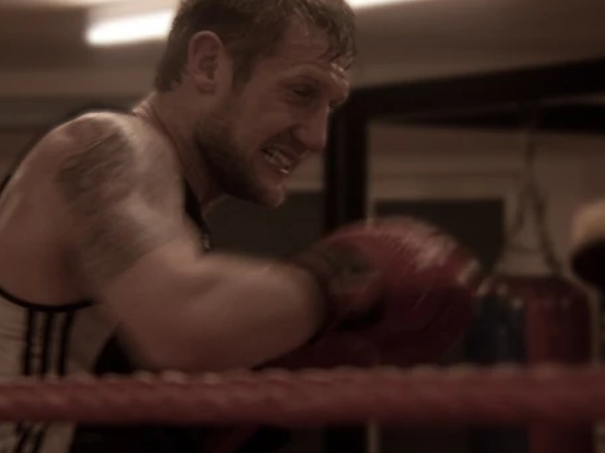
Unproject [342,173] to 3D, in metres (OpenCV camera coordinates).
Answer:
(0.11, -0.14, 4.35)

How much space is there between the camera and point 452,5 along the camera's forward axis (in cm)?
445

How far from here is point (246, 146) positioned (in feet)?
4.84

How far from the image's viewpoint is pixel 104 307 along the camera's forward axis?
1.36 metres

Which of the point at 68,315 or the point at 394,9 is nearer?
the point at 68,315

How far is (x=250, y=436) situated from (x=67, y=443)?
208 millimetres

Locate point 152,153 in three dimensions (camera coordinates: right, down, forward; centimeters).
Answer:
(-13, -6, 136)

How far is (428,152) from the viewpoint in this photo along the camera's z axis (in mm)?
5758

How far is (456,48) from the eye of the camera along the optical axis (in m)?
5.41

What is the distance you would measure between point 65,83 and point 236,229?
0.81 metres

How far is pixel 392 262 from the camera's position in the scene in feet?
4.40

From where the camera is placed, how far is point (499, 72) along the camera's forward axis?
389 cm

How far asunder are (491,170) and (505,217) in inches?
6.8

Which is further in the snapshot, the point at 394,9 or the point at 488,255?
the point at 488,255

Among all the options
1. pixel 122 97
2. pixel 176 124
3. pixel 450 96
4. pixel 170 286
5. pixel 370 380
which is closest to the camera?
pixel 370 380

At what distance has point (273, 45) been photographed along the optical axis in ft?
4.81

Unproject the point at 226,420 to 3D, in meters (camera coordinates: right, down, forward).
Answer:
(-0.05, 0.12, 1.03)

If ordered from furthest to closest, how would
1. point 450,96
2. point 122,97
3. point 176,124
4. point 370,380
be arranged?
point 122,97
point 450,96
point 176,124
point 370,380

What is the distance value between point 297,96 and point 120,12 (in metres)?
3.15

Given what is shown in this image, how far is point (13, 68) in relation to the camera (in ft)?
18.8

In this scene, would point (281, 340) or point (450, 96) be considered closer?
point (281, 340)

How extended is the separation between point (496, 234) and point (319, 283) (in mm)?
4576

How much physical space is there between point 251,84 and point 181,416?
494 millimetres
